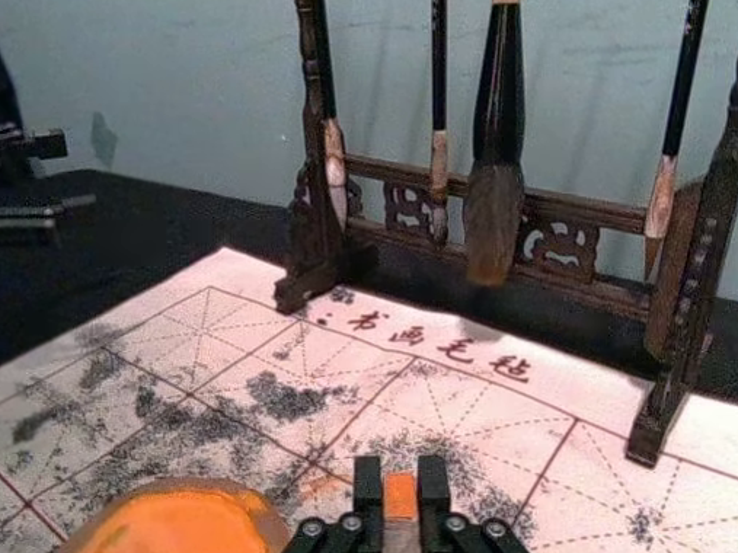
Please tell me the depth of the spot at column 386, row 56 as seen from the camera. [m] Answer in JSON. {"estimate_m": 0.471}
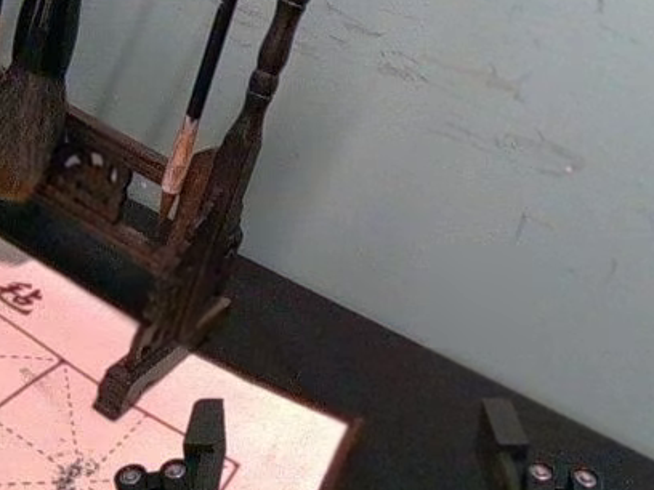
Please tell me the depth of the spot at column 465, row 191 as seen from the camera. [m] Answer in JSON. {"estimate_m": 0.396}
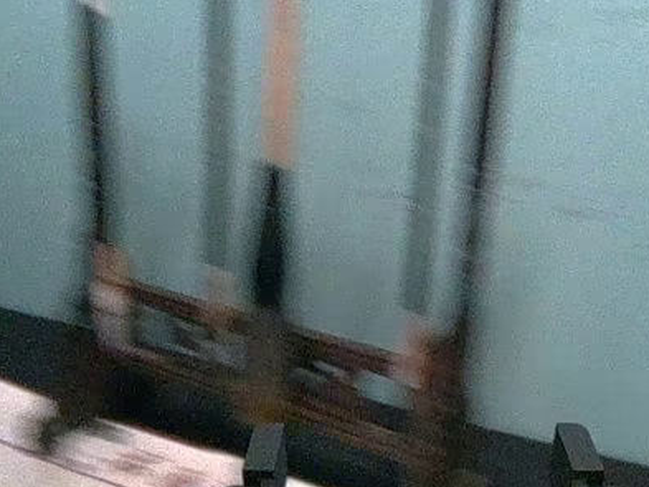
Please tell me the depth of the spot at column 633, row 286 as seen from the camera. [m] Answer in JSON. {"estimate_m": 0.394}
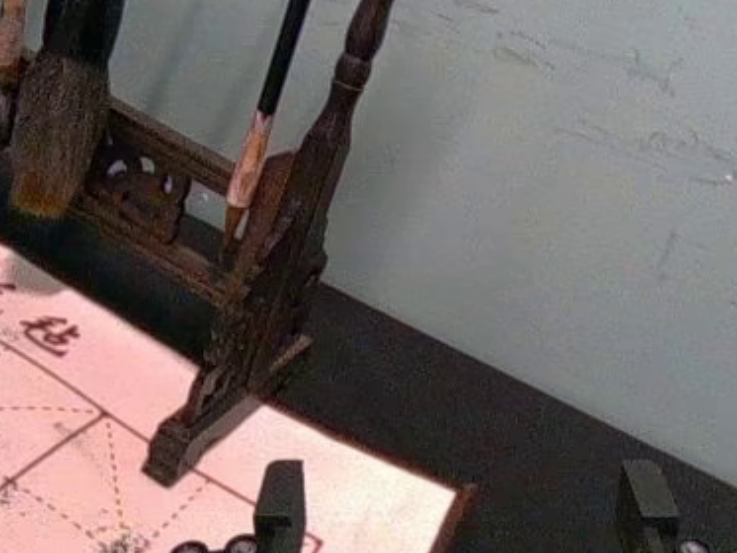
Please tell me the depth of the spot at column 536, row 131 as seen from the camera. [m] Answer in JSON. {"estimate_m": 0.386}
